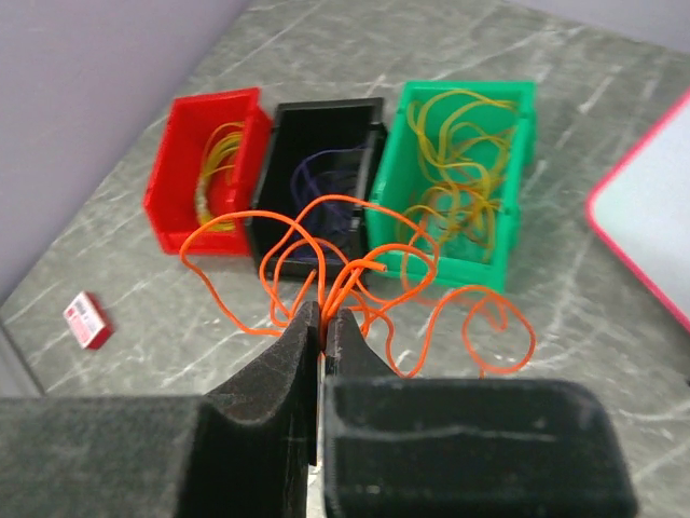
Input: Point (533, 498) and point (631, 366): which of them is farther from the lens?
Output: point (631, 366)
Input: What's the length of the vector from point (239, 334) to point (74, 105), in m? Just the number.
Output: 0.388
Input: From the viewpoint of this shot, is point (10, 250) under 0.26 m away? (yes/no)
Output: No
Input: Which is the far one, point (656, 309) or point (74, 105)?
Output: point (74, 105)
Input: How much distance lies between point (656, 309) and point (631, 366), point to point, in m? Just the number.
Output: 0.052
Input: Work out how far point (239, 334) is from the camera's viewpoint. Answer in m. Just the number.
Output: 0.508
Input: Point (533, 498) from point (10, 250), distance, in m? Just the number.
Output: 0.787
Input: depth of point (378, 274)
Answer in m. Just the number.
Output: 0.470
